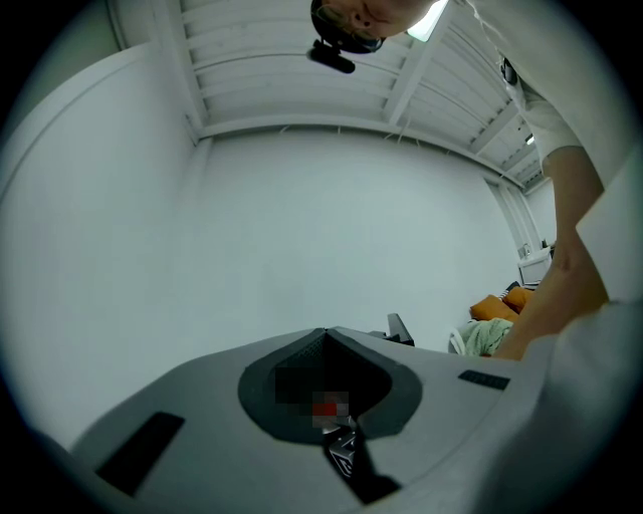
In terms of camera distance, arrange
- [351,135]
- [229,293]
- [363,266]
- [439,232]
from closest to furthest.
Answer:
[229,293] → [363,266] → [439,232] → [351,135]

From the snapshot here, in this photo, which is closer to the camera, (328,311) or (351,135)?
(328,311)

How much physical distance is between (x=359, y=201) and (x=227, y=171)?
106.7cm

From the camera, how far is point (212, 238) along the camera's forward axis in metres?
0.848

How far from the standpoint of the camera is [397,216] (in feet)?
3.605

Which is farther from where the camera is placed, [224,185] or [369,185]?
[369,185]

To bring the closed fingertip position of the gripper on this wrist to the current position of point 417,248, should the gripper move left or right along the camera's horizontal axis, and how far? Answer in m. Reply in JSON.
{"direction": "right", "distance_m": 0.712}

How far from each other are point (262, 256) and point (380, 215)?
87.0 centimetres

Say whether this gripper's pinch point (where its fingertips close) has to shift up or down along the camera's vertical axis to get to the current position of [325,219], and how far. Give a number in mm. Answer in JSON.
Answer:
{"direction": "up", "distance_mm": 296}

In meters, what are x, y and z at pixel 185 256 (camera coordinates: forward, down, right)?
(0.777, 0.007, -0.884)

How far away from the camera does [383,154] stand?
1296 mm

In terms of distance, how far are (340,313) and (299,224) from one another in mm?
607

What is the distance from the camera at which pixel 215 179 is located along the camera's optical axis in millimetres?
965

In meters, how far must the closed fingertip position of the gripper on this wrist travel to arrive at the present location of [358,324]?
0.839

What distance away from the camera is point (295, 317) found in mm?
807

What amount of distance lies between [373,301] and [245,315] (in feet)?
2.491

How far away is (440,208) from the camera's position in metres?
1.224

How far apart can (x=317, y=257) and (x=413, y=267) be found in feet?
2.272

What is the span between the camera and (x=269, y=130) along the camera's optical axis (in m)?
1.181

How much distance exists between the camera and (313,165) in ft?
3.662

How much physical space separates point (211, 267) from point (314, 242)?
66.3 centimetres

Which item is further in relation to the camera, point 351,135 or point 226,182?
point 351,135

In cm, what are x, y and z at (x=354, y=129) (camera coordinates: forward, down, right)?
(132.9, -135.8, 33.2)

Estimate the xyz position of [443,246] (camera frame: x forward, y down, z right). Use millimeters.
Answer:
(1103, -77, 1035)

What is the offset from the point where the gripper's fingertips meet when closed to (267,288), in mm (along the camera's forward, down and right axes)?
(716, 137, -324)

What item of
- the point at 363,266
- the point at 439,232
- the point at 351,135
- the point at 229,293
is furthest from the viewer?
the point at 351,135

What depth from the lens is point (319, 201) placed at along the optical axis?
3.380 ft
